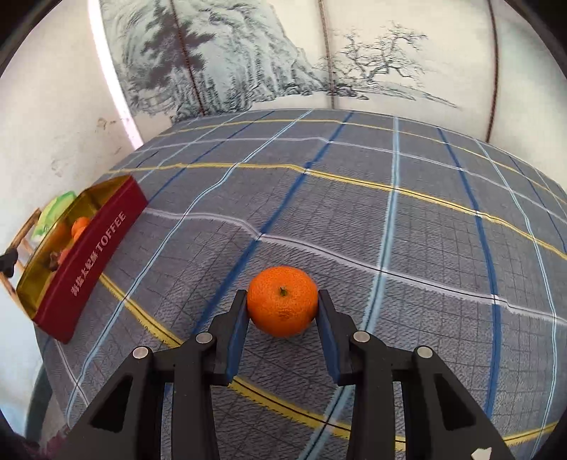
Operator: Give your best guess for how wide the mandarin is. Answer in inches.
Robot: 1.4
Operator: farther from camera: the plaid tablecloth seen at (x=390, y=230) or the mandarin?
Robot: plaid tablecloth
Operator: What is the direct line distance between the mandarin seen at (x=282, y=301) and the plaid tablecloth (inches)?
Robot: 4.8
